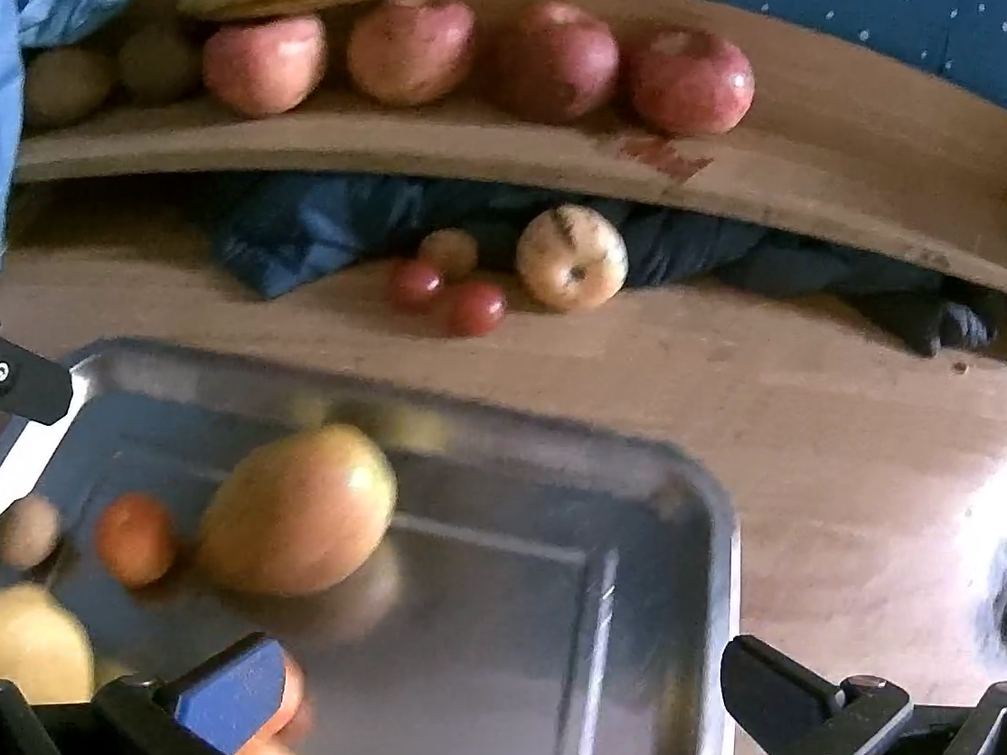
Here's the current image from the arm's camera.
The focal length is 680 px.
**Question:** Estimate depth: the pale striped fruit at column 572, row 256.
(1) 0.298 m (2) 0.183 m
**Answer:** (1) 0.298 m

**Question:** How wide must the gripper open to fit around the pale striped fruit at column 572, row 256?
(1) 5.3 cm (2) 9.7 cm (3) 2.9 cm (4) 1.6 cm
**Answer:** (1) 5.3 cm

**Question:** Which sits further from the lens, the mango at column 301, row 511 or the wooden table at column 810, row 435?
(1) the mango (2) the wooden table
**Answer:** (2) the wooden table

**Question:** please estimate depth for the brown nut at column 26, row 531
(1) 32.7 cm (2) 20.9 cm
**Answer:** (2) 20.9 cm

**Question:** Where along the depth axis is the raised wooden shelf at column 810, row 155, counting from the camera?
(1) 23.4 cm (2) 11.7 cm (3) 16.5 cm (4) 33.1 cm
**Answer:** (4) 33.1 cm

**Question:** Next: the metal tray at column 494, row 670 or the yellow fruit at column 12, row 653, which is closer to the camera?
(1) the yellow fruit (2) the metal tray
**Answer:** (1) the yellow fruit

